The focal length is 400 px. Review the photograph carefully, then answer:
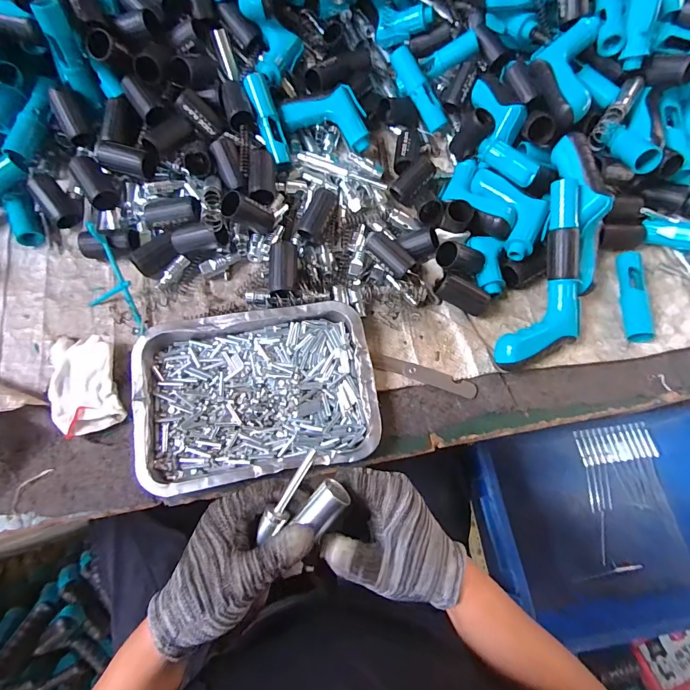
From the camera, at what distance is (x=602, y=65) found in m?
0.53

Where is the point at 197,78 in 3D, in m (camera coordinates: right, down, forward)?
(-0.196, -0.353, 0.525)

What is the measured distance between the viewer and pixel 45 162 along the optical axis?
0.54 metres

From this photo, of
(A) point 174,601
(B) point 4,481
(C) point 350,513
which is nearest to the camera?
(A) point 174,601

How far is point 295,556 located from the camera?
26.9 cm

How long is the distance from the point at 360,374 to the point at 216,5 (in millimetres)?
533

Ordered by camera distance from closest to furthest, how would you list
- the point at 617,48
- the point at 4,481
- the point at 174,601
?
1. the point at 174,601
2. the point at 4,481
3. the point at 617,48

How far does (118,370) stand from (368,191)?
397 mm

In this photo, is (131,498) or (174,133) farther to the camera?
(174,133)

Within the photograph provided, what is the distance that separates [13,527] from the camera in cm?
40.7

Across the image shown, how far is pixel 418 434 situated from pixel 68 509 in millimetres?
383

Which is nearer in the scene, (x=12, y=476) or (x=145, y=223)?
(x=12, y=476)

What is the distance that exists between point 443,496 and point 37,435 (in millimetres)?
523

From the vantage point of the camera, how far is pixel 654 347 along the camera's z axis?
504 mm

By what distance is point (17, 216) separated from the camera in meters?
0.51

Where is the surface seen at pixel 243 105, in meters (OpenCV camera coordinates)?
(-0.135, -0.319, 0.528)

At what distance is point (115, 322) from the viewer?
48.4 cm

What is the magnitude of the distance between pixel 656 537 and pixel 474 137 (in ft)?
2.48

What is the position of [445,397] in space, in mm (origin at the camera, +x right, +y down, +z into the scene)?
(120, 63, 475)

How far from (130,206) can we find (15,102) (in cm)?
21.8

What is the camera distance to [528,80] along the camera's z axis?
1.745ft

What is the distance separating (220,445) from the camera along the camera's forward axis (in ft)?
1.42

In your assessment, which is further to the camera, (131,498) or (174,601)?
(131,498)
